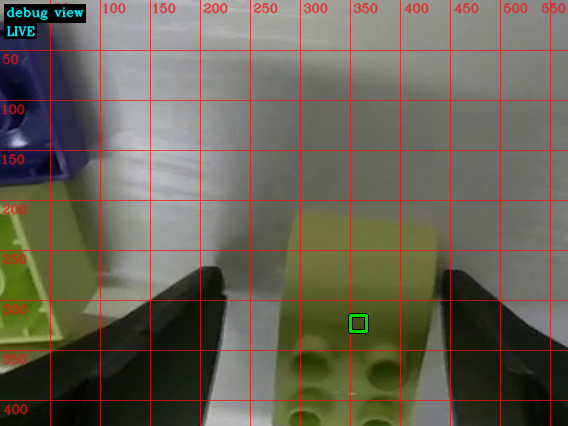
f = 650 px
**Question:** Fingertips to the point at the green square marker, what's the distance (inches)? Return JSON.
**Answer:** {"result_in": 0.8}

